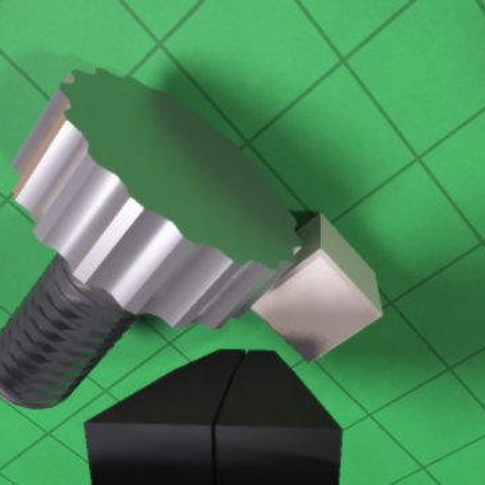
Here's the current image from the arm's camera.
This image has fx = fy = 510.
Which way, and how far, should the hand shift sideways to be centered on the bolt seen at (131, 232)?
0.011 meters left
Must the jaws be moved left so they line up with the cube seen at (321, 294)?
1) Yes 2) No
2
